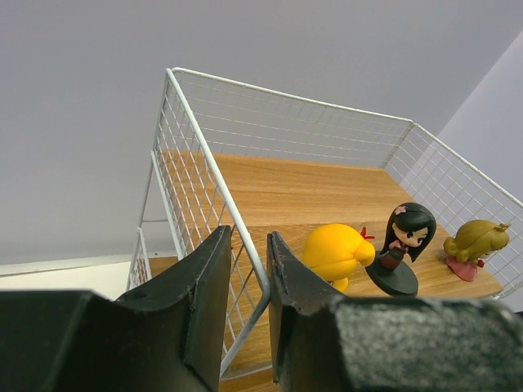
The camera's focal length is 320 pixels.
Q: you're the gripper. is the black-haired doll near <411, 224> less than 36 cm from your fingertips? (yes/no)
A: Yes.
